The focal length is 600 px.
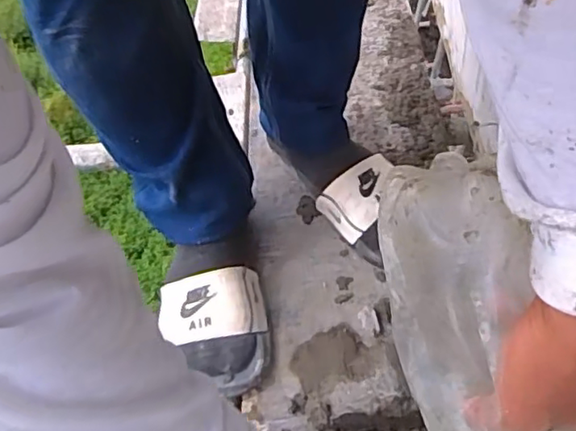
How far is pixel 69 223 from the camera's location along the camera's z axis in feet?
0.809

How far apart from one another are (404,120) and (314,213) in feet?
0.714

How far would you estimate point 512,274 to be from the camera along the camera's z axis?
1.024 ft

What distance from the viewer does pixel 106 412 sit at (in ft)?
0.848

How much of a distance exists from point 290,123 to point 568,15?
1.744 ft

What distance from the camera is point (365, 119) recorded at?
36.18 inches

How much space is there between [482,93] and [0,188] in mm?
729

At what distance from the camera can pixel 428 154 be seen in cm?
85.1

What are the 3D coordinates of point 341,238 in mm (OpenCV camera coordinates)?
(76, 27, 790)

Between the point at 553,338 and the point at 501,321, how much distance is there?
3.9cm

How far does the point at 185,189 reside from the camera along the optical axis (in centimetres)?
68.1

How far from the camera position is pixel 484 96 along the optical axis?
80.4 cm

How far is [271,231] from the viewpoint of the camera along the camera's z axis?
80.7cm

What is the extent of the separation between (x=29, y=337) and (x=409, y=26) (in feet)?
3.066

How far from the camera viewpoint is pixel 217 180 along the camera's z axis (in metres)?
0.705

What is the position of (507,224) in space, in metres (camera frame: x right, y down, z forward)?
(0.117, 0.004, 0.302)

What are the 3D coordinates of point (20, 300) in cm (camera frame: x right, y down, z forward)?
(-8.8, 2.7, 22.6)

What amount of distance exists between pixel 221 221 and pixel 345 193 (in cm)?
16.6
